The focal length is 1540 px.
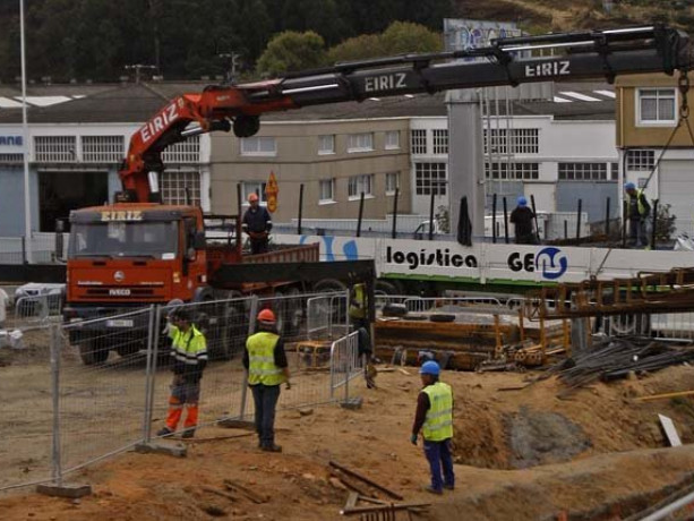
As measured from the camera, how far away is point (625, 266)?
28723mm

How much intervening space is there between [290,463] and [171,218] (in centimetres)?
855

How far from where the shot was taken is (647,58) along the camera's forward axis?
23.7 meters

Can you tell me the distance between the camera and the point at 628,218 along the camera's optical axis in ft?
104

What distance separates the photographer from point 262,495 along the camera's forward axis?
51.1ft

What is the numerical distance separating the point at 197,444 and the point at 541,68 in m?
10.2

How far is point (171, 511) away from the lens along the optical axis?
1456 centimetres

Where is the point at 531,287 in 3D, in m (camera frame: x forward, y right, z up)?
(29.89, 3.59, -0.52)

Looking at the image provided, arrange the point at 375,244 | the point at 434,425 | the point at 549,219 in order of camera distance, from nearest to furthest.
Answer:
the point at 434,425 < the point at 375,244 < the point at 549,219

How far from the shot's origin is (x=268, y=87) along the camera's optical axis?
1040 inches

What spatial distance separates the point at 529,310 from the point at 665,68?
4895 mm

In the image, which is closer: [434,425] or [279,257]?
[434,425]

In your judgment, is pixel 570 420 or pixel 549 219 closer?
pixel 570 420

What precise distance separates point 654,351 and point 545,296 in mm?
1995

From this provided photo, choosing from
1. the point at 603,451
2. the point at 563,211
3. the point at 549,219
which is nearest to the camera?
the point at 603,451

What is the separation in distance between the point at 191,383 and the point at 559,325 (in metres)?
10.9

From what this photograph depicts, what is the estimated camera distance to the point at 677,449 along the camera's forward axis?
770 inches

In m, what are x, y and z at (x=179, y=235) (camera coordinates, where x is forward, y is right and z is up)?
(24.39, -2.64, 0.40)

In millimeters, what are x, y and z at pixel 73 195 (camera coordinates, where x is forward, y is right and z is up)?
(61802, -10897, 2591)

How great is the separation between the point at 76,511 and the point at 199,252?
11173 mm

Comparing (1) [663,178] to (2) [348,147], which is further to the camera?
(2) [348,147]

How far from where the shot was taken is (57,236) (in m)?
26.6

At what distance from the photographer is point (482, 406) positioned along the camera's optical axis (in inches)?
833
